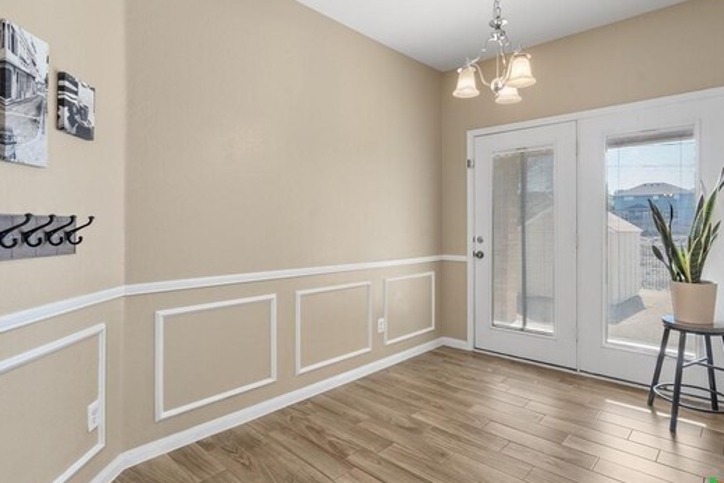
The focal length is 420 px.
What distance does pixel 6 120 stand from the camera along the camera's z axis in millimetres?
1384

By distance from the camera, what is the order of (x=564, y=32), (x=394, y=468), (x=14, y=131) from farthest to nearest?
1. (x=564, y=32)
2. (x=394, y=468)
3. (x=14, y=131)

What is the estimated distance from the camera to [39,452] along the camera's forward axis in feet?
5.25

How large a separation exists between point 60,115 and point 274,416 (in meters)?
1.96

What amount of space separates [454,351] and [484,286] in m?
0.67

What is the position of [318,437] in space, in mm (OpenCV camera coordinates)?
(-236, 1081, 2376)

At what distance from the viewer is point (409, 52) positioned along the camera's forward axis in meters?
3.57

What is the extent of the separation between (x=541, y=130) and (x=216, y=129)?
8.30 feet

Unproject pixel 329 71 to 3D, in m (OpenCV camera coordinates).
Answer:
(-0.23, -1.25, 3.00)

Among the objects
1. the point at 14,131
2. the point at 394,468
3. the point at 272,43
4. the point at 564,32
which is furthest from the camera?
the point at 564,32

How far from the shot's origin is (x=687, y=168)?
106 inches

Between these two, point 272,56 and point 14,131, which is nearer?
point 14,131

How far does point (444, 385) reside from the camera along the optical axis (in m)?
3.09

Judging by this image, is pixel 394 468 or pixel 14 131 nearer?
pixel 14 131

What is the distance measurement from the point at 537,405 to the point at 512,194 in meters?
1.71

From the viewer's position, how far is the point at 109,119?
196 centimetres

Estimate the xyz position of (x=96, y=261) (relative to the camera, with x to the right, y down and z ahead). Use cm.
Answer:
(-117, 9, 190)

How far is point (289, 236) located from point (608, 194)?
236cm

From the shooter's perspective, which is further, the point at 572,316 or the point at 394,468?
the point at 572,316

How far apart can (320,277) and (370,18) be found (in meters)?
1.92

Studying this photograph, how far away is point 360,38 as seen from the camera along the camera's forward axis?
322 cm

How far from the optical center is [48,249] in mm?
1602

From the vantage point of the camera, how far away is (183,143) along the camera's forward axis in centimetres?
225
